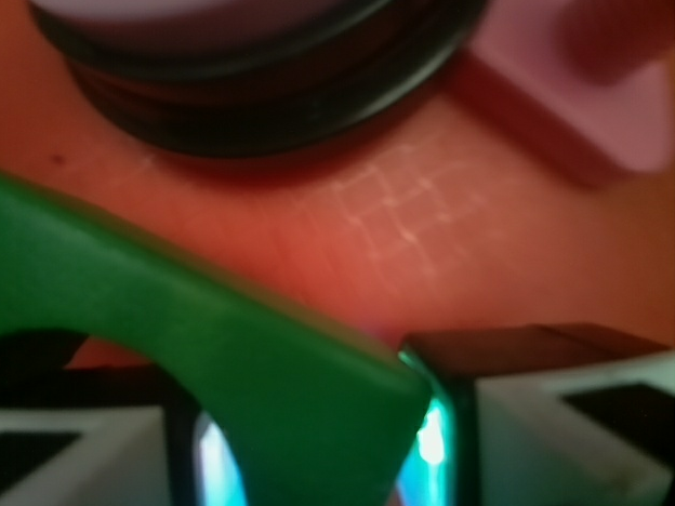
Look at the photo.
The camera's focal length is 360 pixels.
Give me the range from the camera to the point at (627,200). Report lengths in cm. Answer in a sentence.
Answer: The image puts the point at (627,200) at a depth of 8.8 centimeters.
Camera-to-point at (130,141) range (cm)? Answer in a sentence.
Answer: In camera coordinates, the point at (130,141) has a depth of 8.2 centimeters.
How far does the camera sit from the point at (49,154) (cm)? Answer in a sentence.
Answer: The camera sees the point at (49,154) at a depth of 8.0 centimeters.
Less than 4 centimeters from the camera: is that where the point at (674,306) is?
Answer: No
